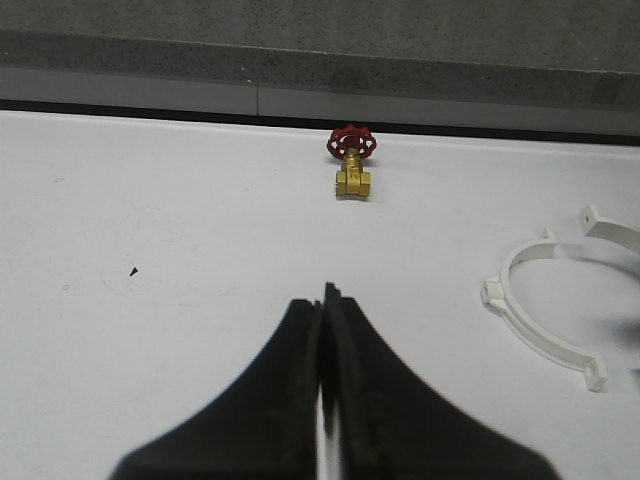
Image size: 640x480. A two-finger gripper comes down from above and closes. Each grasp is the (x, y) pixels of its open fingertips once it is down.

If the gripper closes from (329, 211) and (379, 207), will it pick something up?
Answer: No

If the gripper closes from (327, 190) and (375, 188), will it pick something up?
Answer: Yes

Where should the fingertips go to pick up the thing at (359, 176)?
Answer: [[320, 165], [381, 167]]

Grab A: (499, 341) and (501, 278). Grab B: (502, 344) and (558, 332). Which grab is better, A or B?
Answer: B

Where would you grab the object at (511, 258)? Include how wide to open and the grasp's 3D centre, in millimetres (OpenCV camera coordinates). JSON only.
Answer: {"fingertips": [[470, 293], [519, 298]], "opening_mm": 41, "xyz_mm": [145, 65, 410]}

